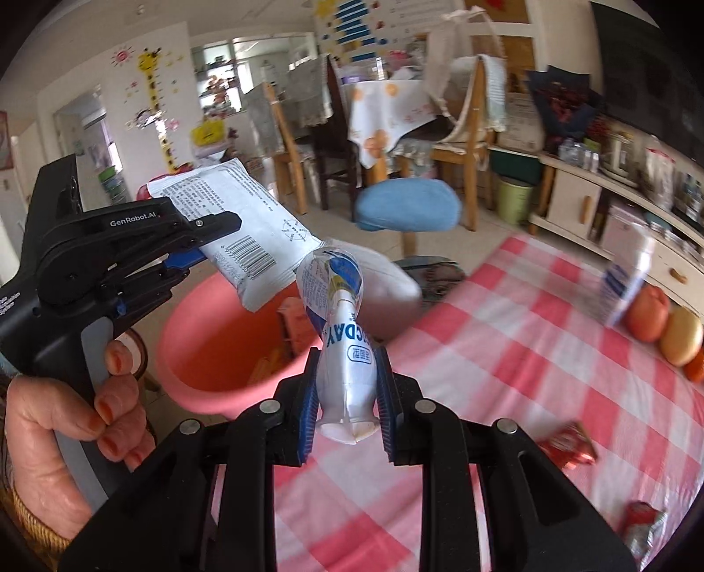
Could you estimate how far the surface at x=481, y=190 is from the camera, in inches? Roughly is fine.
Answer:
Roughly 58in.
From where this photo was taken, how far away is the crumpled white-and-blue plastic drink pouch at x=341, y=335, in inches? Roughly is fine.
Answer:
Roughly 4in.
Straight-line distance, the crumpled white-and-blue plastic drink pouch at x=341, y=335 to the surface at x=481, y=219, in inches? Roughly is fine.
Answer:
Roughly 60in.
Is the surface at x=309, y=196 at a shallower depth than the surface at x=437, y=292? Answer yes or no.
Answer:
No.
